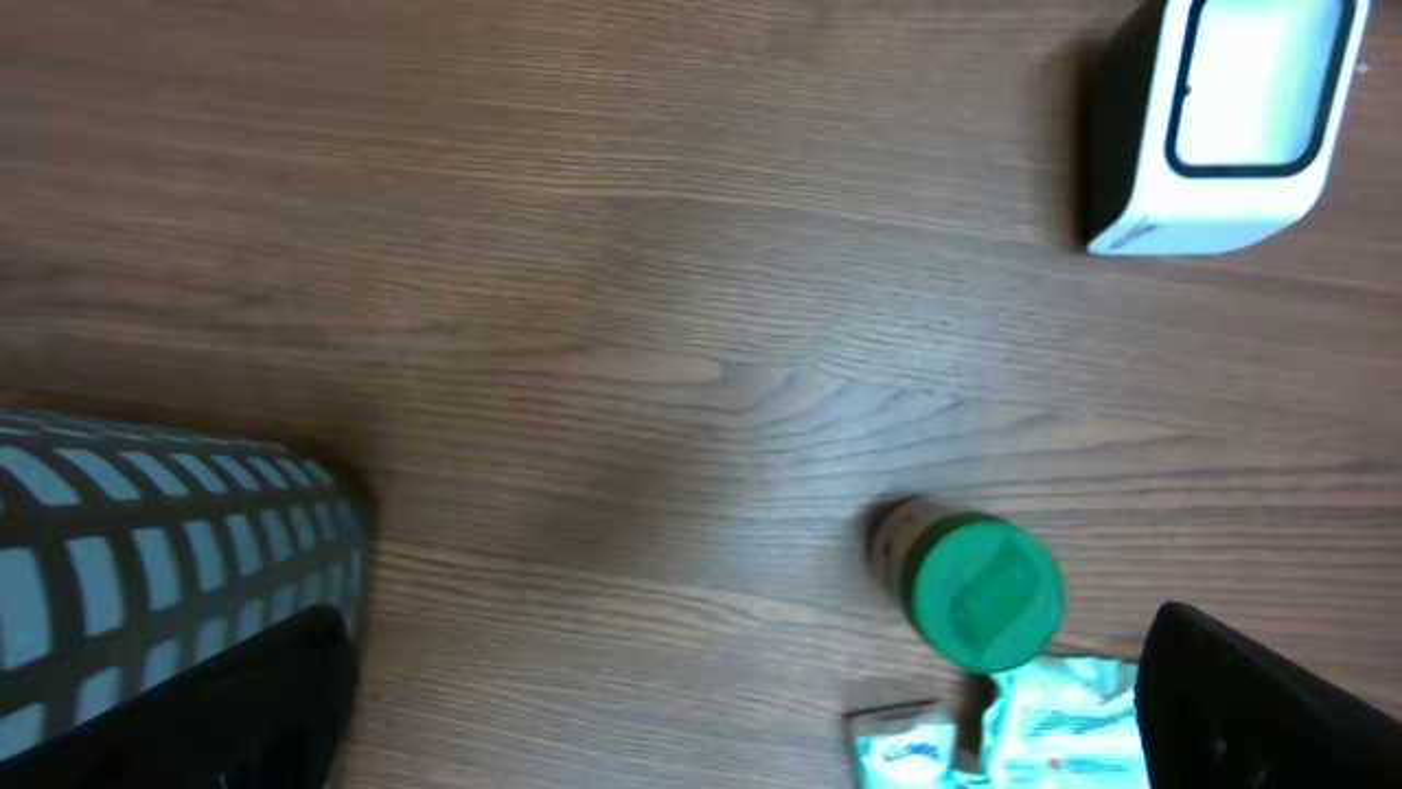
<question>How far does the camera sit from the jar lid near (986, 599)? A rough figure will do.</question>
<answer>12 in</answer>
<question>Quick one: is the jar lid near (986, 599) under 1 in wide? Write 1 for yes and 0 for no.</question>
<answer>0</answer>
